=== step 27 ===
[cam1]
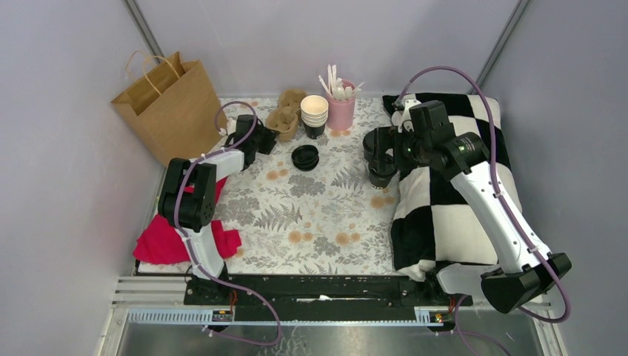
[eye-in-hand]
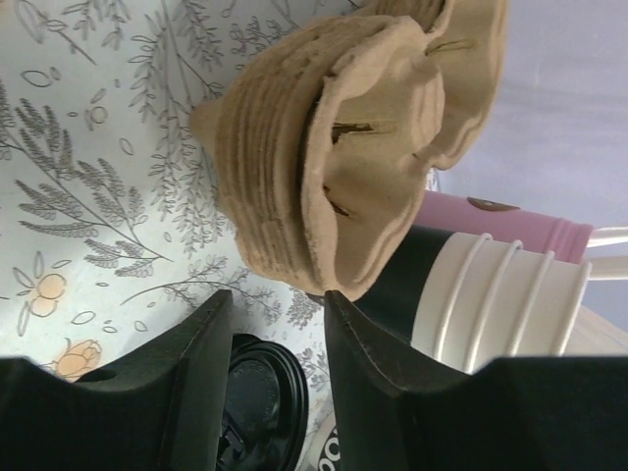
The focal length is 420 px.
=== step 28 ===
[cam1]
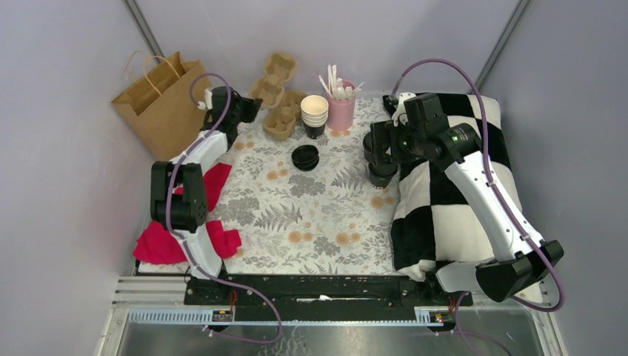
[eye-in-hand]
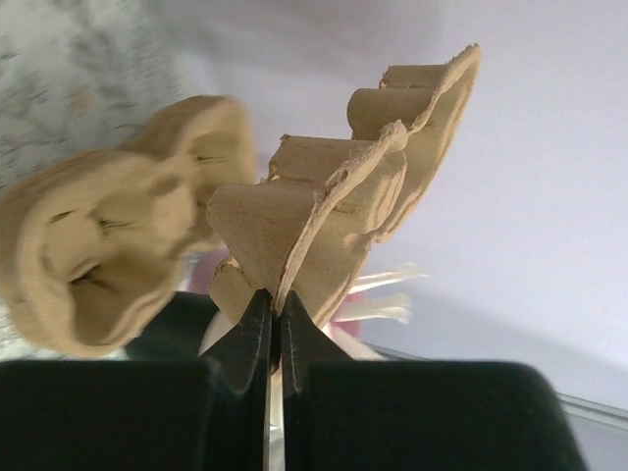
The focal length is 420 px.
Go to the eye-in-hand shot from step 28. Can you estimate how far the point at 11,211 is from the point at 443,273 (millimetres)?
Somewhere around 488 mm.

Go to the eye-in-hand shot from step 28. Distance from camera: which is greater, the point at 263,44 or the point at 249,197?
My answer is the point at 263,44.

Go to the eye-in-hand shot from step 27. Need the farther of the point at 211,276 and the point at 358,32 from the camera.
The point at 211,276 is farther.

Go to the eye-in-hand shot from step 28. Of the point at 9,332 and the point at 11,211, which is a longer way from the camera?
The point at 9,332, by depth.

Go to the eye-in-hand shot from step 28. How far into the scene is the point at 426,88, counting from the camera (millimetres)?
That's 203 mm.

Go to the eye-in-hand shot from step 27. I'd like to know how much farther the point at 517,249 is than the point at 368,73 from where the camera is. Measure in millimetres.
86 mm farther.

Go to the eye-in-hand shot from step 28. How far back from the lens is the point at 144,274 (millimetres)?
Close to 270 mm.

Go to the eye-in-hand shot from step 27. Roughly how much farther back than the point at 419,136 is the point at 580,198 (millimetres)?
The point at 580,198 sits 241 mm further back.

